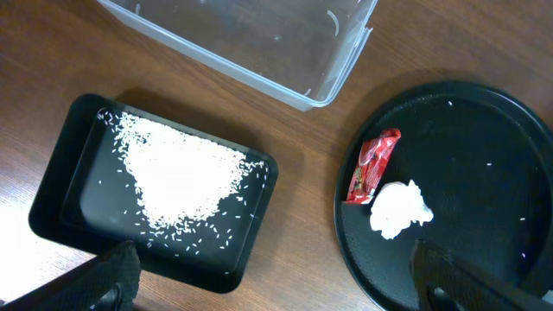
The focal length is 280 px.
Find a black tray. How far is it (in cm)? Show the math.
Pixel: (78, 218)
Opposite edges: (51, 159), (257, 232)
Size in the image = √((257 − 51)² + (232 − 159)²) = 219 px
Physical size ≈ 27.0 cm
Distance from the camera = focal length × physical size ÷ size in the image = 280 × 27.0 ÷ 219 = 34.5 cm
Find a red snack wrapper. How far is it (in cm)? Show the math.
Pixel: (377, 148)
Opposite edges: (353, 203), (386, 130)
Size in the image = √((386 − 353)² + (203 − 130)²) = 80 px
Physical size ≈ 10.7 cm
Distance from the camera = focal length × physical size ÷ size in the image = 280 × 10.7 ÷ 80 = 37.5 cm
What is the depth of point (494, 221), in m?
0.420
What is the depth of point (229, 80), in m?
0.397
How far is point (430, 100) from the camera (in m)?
0.415
